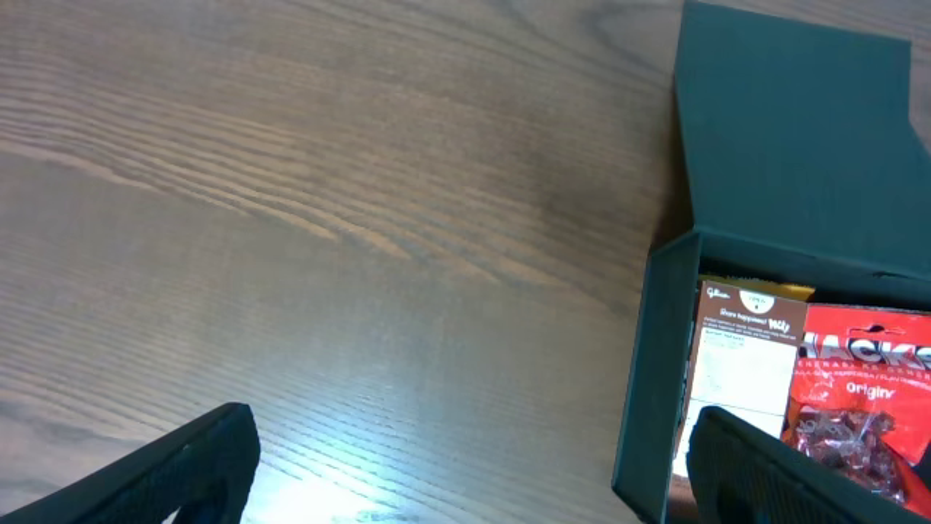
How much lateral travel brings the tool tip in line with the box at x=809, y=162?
Right: 10.1 in
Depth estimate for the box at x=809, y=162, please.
About 13.8 in
